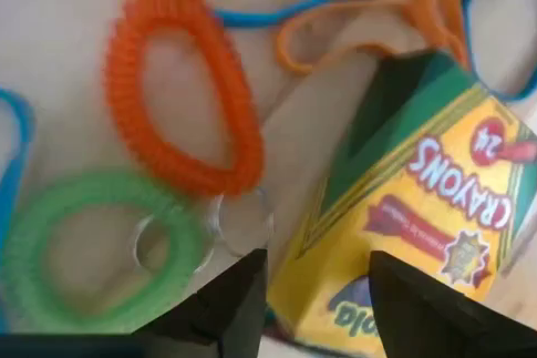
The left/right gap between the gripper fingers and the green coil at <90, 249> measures 6.7 centimeters to the left.
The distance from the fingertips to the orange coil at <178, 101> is 6.4 centimeters.
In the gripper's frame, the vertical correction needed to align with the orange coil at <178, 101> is 4.7 centimeters up.
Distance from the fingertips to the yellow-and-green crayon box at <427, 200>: 3.7 centimeters.
